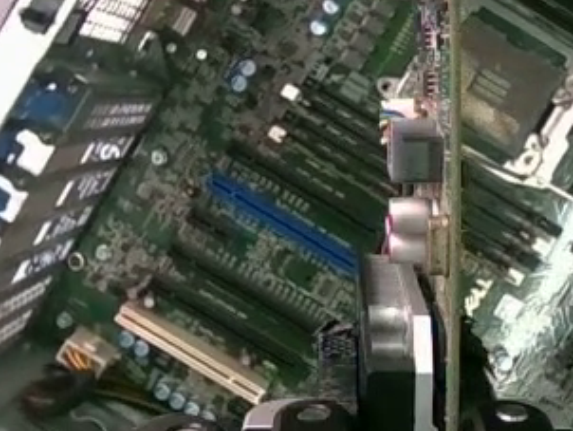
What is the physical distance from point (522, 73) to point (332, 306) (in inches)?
6.15

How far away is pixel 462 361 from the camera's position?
12.8cm

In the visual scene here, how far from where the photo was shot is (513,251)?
1.248 ft

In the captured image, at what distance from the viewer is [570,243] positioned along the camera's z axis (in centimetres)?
37.9

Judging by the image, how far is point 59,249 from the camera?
0.386 metres

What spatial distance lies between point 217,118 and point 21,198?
0.403 feet

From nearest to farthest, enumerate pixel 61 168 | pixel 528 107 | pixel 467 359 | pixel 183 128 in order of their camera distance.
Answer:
pixel 467 359, pixel 61 168, pixel 528 107, pixel 183 128

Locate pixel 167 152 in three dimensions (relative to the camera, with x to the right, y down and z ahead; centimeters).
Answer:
(-6.1, -3.3, 39.7)

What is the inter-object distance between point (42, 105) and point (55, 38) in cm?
4.0

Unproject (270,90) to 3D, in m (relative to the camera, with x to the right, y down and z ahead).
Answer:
(-0.008, -0.065, 0.386)

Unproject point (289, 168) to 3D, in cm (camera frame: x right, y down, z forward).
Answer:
(0.2, -2.5, 39.0)

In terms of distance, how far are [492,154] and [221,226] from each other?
0.145 m

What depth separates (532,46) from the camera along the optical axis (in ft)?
1.203

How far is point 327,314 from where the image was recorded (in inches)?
15.70

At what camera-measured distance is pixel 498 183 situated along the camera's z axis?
379 millimetres

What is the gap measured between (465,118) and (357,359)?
265 millimetres

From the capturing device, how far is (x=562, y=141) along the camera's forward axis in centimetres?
36.3

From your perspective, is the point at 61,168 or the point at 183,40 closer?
the point at 61,168

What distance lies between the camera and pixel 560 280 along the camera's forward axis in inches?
15.07

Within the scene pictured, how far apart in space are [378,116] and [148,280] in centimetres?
14.6

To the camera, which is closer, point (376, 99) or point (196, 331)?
point (376, 99)

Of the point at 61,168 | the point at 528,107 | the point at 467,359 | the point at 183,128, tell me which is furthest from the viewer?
the point at 183,128
